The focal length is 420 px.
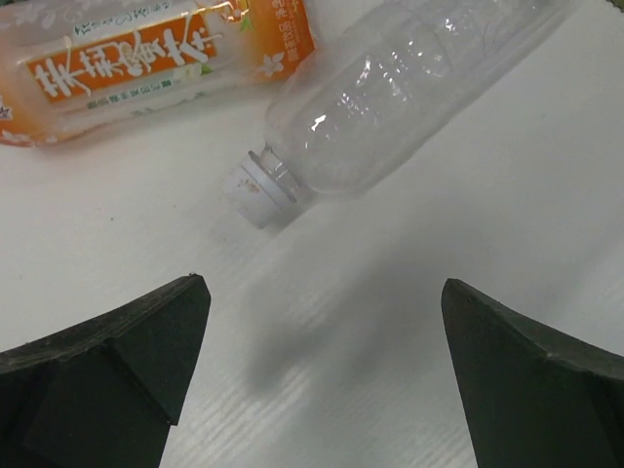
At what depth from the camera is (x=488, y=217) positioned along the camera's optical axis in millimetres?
222

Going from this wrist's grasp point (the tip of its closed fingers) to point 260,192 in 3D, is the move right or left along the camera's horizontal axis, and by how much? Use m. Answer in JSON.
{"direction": "left", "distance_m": 0.027}

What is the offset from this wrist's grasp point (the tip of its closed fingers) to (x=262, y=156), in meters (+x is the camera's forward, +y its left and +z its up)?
(0.047, 0.026, 0.054)

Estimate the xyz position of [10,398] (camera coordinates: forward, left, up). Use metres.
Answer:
(0.064, 0.044, -0.024)

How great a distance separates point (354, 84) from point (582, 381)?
15.6cm

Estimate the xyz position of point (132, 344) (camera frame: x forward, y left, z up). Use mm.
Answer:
(98, 41, -25)

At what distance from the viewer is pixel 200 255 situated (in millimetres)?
233

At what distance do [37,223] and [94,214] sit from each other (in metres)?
0.03

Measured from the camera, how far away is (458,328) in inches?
4.86

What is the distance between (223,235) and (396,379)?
119mm

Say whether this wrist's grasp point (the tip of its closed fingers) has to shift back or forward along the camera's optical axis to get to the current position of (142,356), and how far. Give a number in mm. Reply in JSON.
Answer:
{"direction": "back", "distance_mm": 45}

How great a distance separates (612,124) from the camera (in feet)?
0.74

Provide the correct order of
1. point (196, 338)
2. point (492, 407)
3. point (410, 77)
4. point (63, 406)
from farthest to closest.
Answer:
point (410, 77) → point (196, 338) → point (492, 407) → point (63, 406)

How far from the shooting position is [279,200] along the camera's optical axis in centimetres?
19.5

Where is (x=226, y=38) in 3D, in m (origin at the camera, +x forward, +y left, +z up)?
(0.197, 0.039, 0.090)

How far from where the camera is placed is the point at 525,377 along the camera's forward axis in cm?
7.9

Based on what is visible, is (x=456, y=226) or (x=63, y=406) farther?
(x=456, y=226)

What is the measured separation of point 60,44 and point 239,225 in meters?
0.12

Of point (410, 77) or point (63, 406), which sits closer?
point (63, 406)

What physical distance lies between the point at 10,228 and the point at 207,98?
133mm

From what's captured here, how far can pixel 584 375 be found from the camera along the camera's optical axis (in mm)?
63

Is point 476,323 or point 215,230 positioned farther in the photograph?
point 215,230

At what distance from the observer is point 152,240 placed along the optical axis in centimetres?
23.7

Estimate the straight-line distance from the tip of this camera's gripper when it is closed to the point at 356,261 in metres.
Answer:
0.08

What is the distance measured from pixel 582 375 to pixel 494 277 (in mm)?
162

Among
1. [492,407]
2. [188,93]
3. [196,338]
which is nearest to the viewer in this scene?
[492,407]

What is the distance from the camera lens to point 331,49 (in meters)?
0.20
